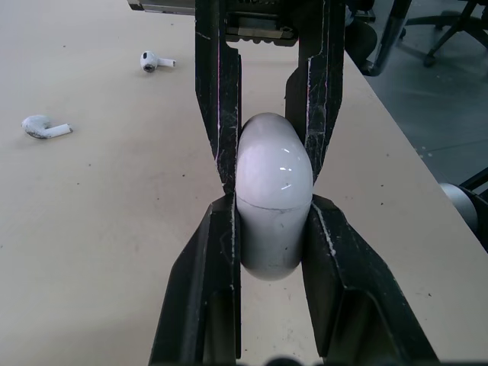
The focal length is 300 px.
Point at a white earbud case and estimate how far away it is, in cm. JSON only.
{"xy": [273, 183], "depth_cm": 7.1}
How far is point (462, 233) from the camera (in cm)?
16.2
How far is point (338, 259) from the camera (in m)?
0.06
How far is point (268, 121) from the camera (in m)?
0.09
